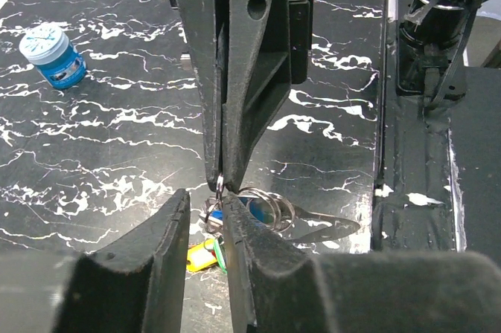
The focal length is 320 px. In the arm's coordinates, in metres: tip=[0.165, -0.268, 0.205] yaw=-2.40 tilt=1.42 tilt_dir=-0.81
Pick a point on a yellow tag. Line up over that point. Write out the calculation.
Yellow tag: at (201, 259)
Going straight down, the gripper lands at: (241, 275)
Offset right in the image ≈ -0.037 m
Offset up in the image ≈ 0.014 m
Image right, in the arm's axes = (cos(yaw), sin(yaw)) = (cos(-2.40), sin(-2.40)) = (-0.737, -0.675)
Image up, in the arm's axes = (-sin(yaw), cos(yaw)) = (0.675, -0.737)
Move = offset right × image right + offset up × image up = -0.037 × (-0.737, -0.675) + 0.014 × (0.675, -0.737) = (0.037, 0.015) m
Goal = tip + move = (0.165, -0.268) + (0.037, 0.015) = (0.202, -0.253) m
Length of the move = √(0.037² + 0.015²) = 0.040 m
Lined up before the move (within 0.02 m)? 0.040 ≥ 0.02, so no
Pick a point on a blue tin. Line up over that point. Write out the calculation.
Blue tin: at (45, 46)
Going straight down, the gripper lands at: (241, 275)
Offset right in the image ≈ -0.245 m
Offset up in the image ≈ 0.292 m
Image right, in the arm's axes = (cos(yaw), sin(yaw)) = (cos(-2.40), sin(-2.40)) = (-0.737, -0.675)
Image up, in the arm's axes = (-sin(yaw), cos(yaw)) = (0.675, -0.737)
Move = offset right × image right + offset up × image up = -0.245 × (-0.737, -0.675) + 0.292 × (0.675, -0.737) = (0.378, -0.050) m
Goal = tip + move = (0.165, -0.268) + (0.378, -0.050) = (0.543, -0.318) m
Length of the move = √(0.378² + (-0.050)²) = 0.381 m
Lined up before the move (within 0.02 m)? 0.381 ≥ 0.02, so no
